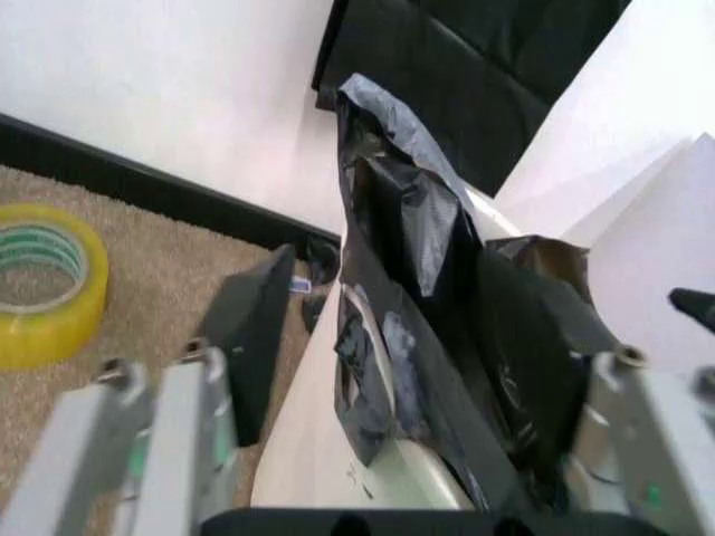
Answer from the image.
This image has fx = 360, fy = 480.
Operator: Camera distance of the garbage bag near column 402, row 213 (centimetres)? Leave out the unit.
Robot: 23.5
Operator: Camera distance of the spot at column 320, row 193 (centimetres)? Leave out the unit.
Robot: 54.1
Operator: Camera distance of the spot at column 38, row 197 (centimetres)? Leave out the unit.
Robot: 41.8
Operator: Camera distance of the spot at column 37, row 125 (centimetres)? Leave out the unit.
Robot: 40.7
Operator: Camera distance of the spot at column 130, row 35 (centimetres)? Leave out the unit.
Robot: 37.7
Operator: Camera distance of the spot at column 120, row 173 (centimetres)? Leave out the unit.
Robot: 45.2
